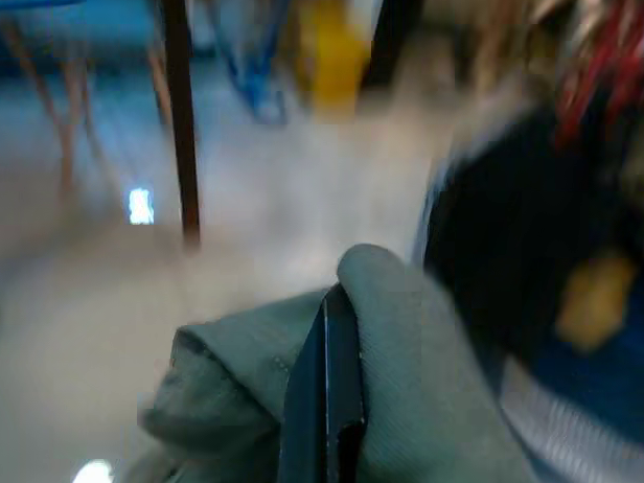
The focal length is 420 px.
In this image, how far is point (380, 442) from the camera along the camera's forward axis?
0.070 m

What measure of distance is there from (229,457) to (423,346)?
0.075 m

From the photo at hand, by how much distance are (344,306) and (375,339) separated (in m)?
0.012

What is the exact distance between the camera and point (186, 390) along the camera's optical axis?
0.121m

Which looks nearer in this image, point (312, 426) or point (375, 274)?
point (312, 426)

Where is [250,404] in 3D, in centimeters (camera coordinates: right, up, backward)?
(-2.0, -4.5, -11.7)

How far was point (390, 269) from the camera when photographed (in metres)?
0.101

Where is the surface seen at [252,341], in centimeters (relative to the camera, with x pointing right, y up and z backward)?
(-1.9, -2.7, -11.5)

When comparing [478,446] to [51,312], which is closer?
[478,446]

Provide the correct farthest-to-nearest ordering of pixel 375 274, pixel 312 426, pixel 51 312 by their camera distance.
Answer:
1. pixel 51 312
2. pixel 375 274
3. pixel 312 426

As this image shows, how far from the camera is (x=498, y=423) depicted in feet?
0.281

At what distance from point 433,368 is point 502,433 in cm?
2.0

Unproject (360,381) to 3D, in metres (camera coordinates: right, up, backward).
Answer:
(0.007, -0.026, -0.078)

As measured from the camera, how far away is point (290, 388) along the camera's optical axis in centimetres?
8.4

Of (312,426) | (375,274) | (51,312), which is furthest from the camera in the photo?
(51,312)

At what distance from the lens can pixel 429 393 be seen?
78 mm

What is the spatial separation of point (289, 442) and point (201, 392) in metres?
0.052

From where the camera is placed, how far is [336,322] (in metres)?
0.088

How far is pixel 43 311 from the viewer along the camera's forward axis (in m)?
0.854

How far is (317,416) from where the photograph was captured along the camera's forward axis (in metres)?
0.072

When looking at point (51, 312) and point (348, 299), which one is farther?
point (51, 312)
